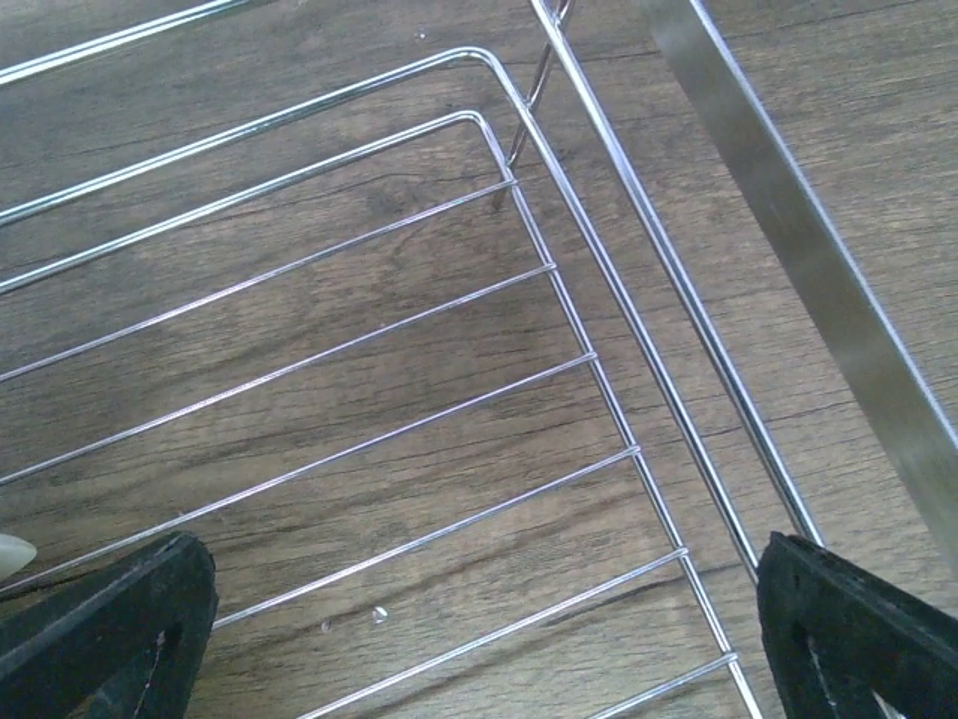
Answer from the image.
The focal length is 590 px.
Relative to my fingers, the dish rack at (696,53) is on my right.
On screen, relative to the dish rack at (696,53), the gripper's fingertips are lower.
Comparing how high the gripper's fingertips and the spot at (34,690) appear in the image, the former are higher.
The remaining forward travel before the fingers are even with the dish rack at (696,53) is 3.9 centimeters.
